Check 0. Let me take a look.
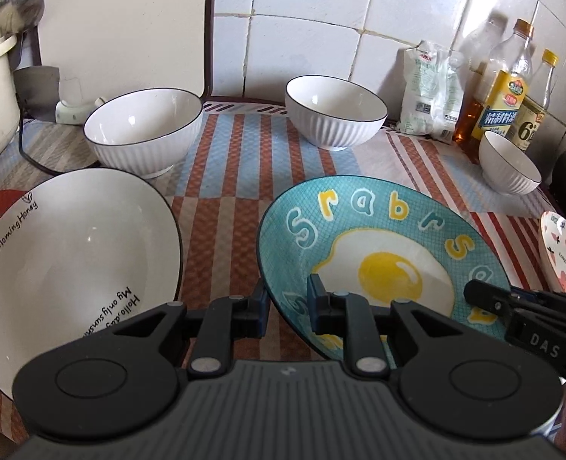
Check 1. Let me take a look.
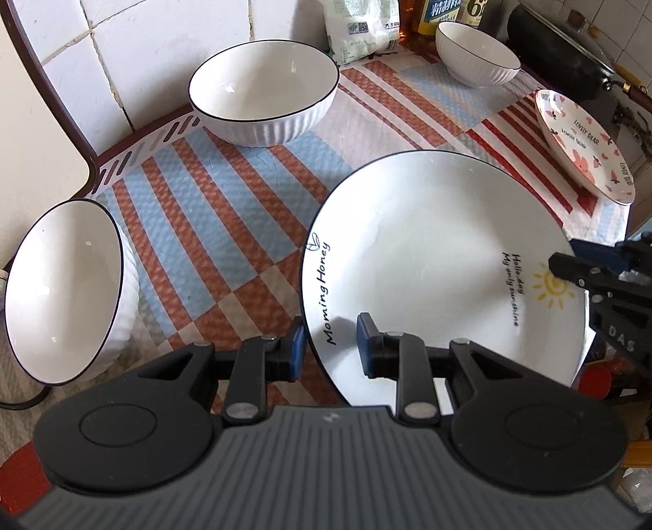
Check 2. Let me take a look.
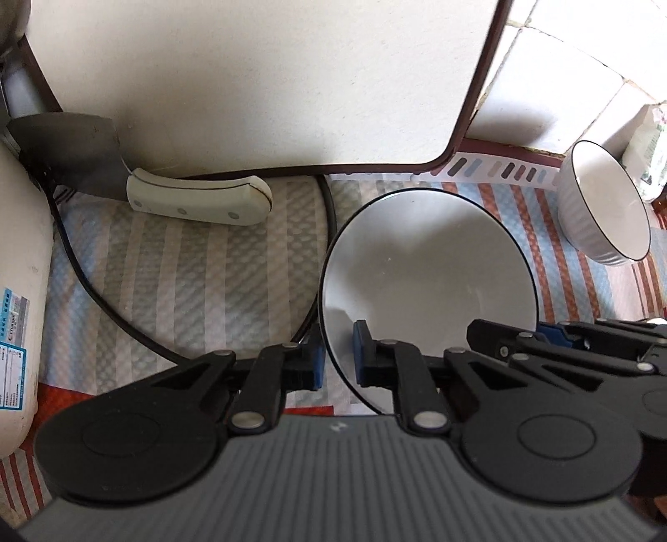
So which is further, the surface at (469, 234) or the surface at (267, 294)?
surface at (267, 294)
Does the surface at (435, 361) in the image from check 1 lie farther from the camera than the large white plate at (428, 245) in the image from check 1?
No
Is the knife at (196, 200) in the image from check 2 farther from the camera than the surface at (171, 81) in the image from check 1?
No
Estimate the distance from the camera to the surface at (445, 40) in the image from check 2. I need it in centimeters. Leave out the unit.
13.1
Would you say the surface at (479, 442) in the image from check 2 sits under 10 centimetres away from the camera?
Yes
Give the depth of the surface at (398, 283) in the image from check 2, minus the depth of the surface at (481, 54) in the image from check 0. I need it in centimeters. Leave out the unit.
-13.4
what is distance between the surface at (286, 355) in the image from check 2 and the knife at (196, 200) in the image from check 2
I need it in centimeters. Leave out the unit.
13.3
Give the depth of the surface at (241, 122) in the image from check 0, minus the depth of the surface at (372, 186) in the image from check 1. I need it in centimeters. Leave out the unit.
13.5
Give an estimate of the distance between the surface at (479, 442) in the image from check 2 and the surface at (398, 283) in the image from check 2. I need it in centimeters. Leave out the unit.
12.4
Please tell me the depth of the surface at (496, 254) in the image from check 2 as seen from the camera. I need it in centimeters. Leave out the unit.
16.0
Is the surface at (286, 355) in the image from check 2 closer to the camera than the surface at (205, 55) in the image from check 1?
Yes
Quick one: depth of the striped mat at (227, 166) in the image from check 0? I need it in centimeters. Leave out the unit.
27.6
